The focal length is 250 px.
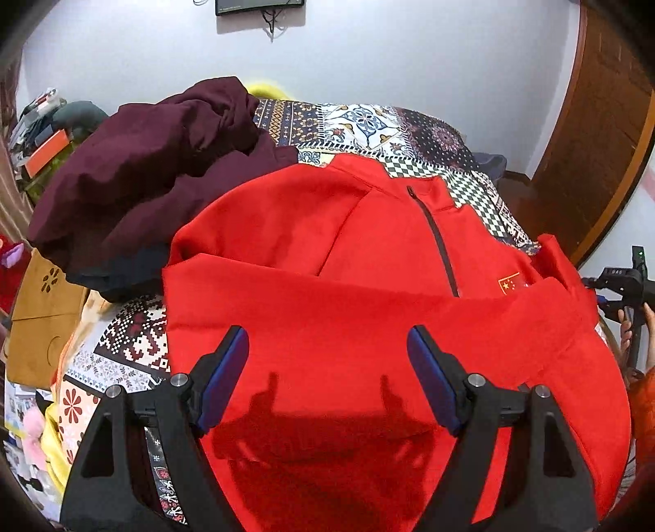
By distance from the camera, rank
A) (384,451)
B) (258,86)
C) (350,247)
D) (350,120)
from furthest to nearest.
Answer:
(258,86), (350,120), (350,247), (384,451)

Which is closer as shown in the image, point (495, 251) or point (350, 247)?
point (350, 247)

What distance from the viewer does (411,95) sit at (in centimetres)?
107.4

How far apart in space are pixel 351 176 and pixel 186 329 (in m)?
0.229

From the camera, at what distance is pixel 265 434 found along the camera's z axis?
14.3 centimetres

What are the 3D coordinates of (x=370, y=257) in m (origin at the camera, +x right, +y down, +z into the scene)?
(0.044, -0.007, 0.252)

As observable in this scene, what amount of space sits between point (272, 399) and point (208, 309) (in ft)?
0.284

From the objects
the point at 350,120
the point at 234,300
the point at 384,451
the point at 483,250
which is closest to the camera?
the point at 384,451

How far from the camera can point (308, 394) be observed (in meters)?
0.169

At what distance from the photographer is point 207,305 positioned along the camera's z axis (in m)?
0.183

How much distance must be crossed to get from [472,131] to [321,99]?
97.8 cm

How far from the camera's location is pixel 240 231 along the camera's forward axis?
7.58 inches

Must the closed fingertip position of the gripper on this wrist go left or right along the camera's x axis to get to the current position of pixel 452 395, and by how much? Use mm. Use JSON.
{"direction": "right", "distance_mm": 41}

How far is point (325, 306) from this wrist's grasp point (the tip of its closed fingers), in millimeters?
78

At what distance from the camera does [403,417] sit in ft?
0.527

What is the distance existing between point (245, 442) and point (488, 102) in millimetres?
1807

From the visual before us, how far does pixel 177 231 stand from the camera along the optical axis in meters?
0.174

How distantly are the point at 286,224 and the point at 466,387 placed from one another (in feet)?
0.616

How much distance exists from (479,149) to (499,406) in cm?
184.2

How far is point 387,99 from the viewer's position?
109.7 centimetres

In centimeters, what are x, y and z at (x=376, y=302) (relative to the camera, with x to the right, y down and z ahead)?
(4.5, 3.5, 22.5)

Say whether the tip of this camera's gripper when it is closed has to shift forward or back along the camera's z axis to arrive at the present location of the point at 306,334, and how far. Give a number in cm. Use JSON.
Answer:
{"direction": "forward", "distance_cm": 6.8}

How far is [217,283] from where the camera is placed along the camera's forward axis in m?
0.185

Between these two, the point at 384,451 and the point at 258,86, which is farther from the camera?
the point at 258,86

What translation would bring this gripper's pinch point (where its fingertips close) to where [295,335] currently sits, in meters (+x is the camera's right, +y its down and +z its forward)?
(-0.026, 0.023, 0.067)

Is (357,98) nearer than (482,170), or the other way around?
(482,170)

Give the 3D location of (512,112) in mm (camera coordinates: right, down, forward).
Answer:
(1245, -1018, 1105)
